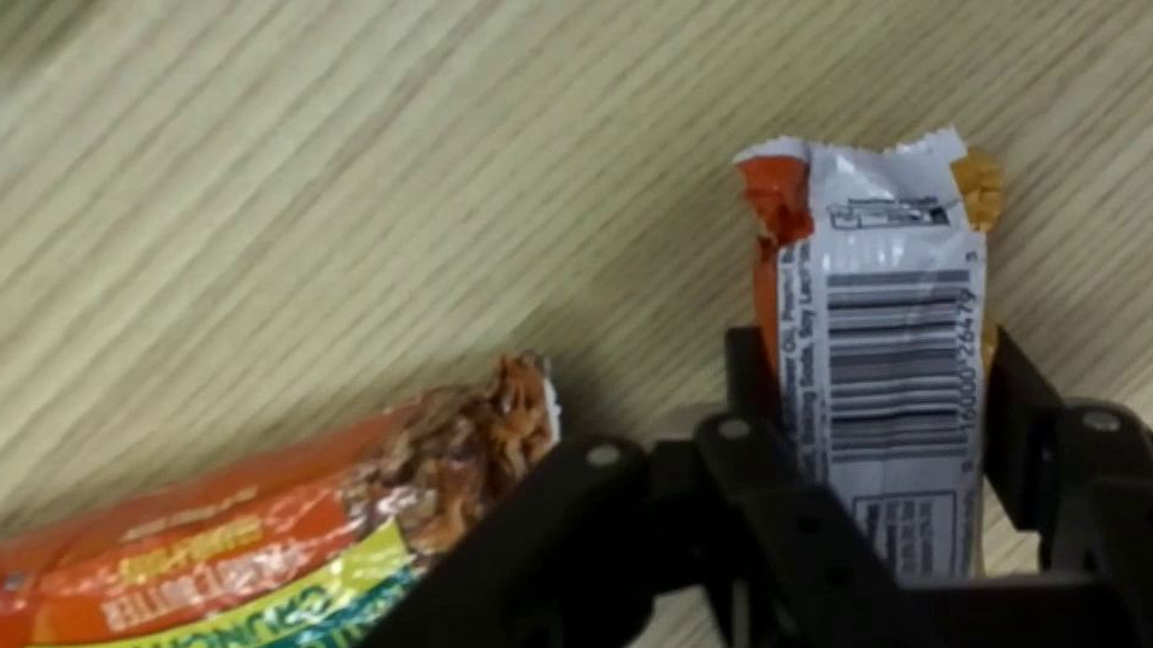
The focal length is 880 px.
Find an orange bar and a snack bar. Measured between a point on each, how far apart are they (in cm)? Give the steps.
Orange bar: at (207, 587), depth ≈ 14.6 cm
Snack bar: at (881, 348), depth ≈ 14.2 cm
Difference in the image plane ≈ 11.8 cm
Depth difference = 14.6 - 14.2 = 0.4 cm
Total distance = sqrt(difference in the image plane^2 + depth difference^2) = sqrt(11.8^2 + 0.4^2) = 11.8 cm
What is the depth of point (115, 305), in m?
0.17
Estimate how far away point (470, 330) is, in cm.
16.9
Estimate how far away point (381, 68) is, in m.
0.16
